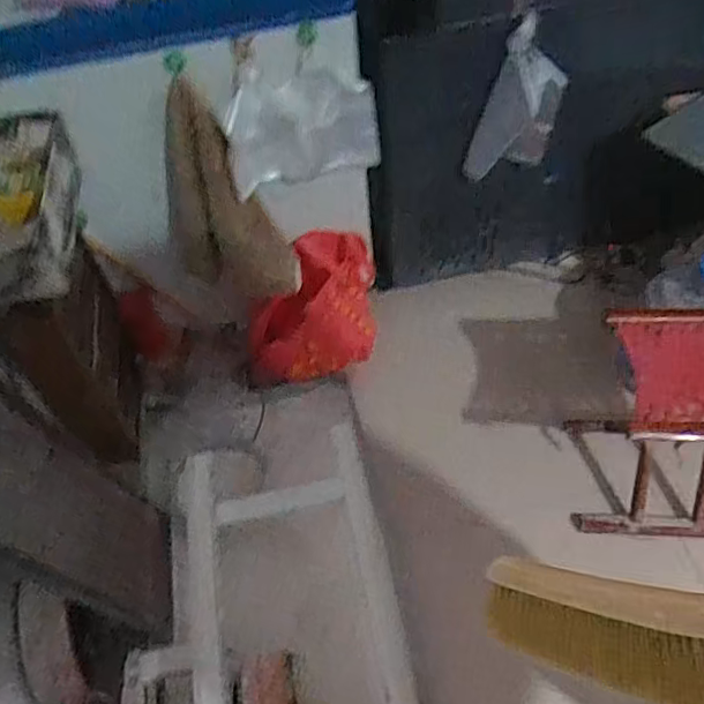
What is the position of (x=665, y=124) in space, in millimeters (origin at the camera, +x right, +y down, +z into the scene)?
(653, -475, 1344)

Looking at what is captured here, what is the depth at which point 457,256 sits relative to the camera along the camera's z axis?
180.4cm

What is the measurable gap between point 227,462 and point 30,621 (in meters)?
0.567

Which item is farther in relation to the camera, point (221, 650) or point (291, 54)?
point (291, 54)

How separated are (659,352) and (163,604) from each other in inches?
41.41

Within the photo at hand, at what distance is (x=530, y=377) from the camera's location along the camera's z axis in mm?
1717

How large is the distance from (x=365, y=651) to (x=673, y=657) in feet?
2.595

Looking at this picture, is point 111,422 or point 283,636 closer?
point 283,636

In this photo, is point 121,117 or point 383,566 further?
point 383,566

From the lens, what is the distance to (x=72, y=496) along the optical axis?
3.609 feet

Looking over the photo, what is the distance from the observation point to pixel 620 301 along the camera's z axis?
1767mm

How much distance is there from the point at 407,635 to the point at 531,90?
1.109 m

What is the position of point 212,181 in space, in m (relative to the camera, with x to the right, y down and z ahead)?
(-0.270, -0.331, 1.253)

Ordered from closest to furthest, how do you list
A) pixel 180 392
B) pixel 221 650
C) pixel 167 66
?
pixel 221 650 → pixel 167 66 → pixel 180 392

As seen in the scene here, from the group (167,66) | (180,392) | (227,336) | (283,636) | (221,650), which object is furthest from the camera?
(227,336)

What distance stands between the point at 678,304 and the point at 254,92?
103.5 cm

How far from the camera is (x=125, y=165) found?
1.238 metres

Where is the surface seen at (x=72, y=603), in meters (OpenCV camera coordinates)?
(-0.451, 0.404, 1.038)

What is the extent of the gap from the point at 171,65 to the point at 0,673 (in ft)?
3.304

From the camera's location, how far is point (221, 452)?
4.951ft

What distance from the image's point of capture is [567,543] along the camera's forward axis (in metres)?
1.390

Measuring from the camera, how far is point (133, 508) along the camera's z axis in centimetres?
132.5

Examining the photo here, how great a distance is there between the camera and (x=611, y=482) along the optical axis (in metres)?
1.491
